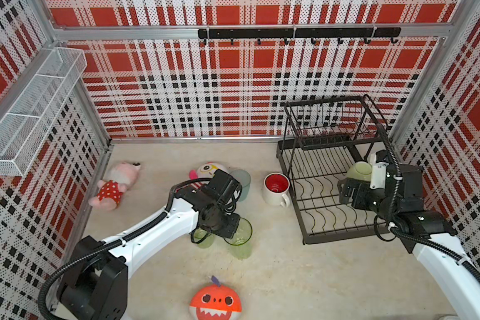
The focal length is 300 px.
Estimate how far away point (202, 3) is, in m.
0.86
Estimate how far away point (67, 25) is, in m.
0.91
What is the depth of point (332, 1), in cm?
86.3
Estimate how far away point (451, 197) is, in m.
0.95
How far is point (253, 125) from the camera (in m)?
1.27
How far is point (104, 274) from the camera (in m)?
0.44
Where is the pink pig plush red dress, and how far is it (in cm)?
(121, 177), 104.7 cm
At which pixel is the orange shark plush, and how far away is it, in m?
(215, 308), 0.754 m
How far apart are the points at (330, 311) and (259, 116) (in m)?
0.74
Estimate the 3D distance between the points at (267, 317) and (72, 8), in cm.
102.8
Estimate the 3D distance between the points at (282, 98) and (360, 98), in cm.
28.1
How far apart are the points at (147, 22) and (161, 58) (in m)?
0.12
